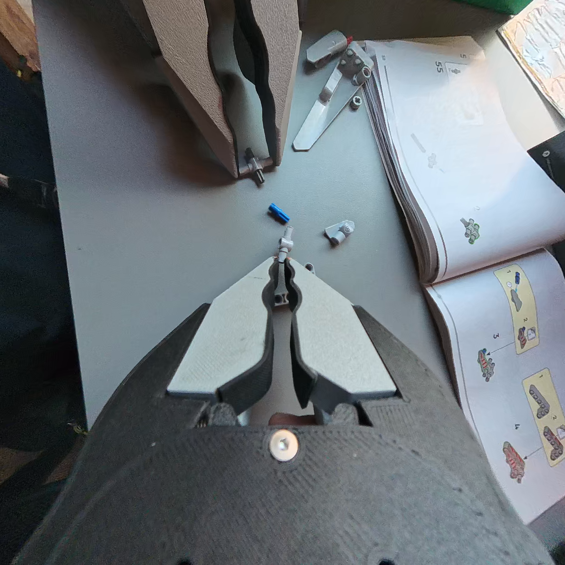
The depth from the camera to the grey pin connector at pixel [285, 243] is 14.9 cm.
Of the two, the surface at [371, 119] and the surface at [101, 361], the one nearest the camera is the surface at [101, 361].
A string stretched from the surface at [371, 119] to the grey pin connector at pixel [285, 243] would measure 12.8 cm.
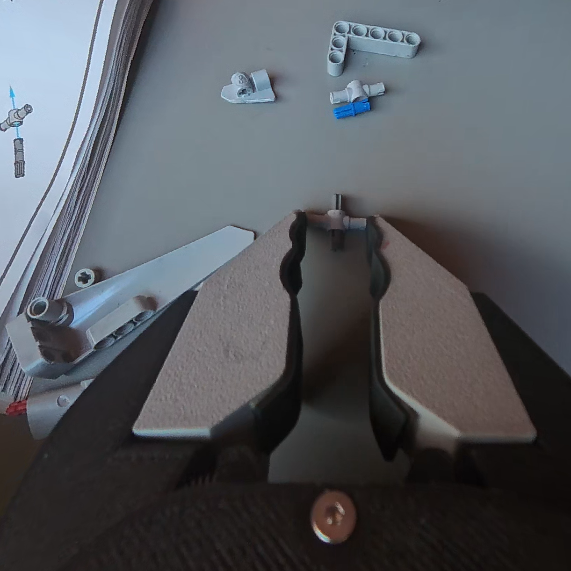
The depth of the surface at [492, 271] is 14.2 cm.
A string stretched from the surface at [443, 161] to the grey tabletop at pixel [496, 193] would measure 2.6 cm.
